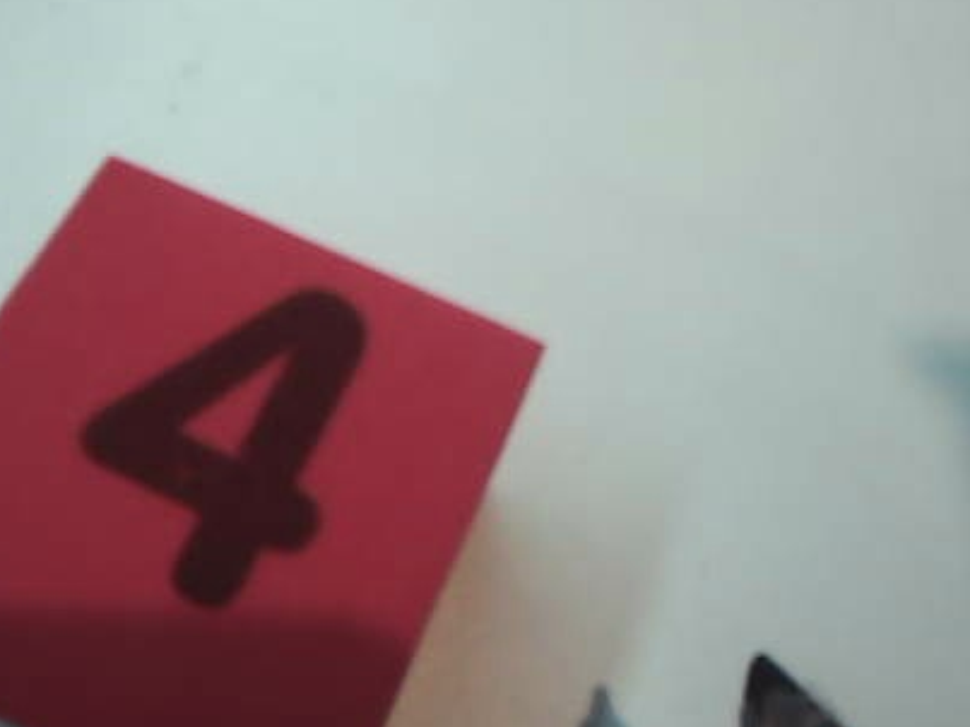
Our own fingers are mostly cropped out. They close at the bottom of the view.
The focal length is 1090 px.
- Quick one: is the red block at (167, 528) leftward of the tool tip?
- yes
